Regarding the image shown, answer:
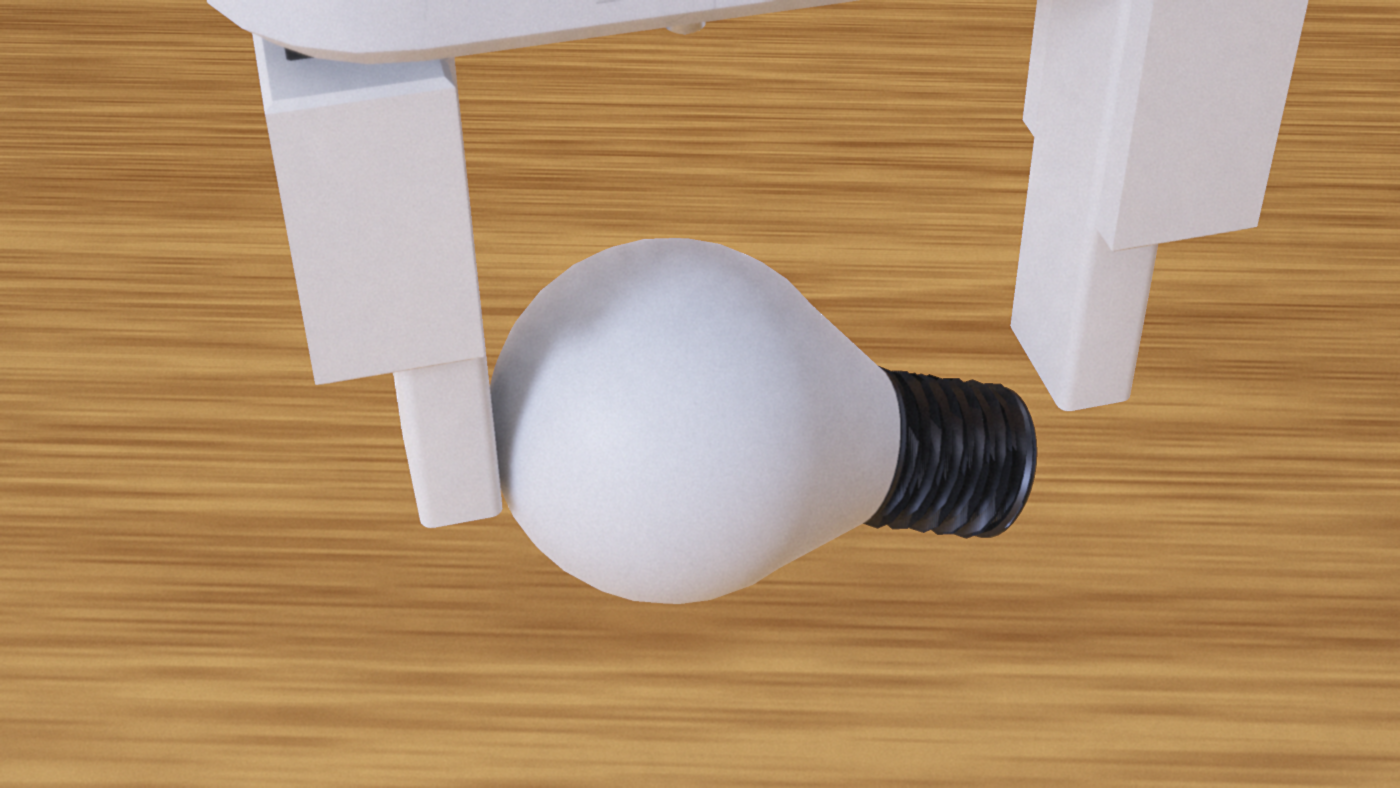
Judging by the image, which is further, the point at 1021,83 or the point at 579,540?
the point at 1021,83

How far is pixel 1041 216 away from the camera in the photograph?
0.954 ft

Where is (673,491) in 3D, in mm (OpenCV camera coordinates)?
(-4, 13, 267)

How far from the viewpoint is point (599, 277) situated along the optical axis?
27.8cm

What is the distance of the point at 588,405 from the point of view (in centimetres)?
26.8

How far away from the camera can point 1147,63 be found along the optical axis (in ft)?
0.819

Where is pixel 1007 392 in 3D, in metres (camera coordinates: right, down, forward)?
(0.049, 0.000, 0.312)

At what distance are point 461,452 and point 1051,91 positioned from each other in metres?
0.099

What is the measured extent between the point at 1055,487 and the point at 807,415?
0.188 m

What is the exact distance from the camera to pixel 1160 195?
0.265 metres

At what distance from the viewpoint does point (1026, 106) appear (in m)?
0.292

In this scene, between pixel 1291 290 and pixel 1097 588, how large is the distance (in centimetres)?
15.3

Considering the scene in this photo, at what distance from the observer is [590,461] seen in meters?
0.268

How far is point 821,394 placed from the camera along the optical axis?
0.277 metres

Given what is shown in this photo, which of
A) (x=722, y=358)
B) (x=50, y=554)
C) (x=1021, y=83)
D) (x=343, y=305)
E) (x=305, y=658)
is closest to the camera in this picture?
(x=343, y=305)

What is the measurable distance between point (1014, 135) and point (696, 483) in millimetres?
373

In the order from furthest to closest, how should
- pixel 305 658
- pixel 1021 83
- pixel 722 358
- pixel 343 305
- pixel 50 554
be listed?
pixel 1021 83
pixel 50 554
pixel 305 658
pixel 722 358
pixel 343 305

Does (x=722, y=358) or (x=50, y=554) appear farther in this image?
(x=50, y=554)

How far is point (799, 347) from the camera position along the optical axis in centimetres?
27.6

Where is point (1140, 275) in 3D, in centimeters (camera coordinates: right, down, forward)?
(6.4, -1.7, 28.2)

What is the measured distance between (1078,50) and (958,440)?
65 millimetres

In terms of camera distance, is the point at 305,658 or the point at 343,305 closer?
the point at 343,305

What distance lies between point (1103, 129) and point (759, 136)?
0.354 meters
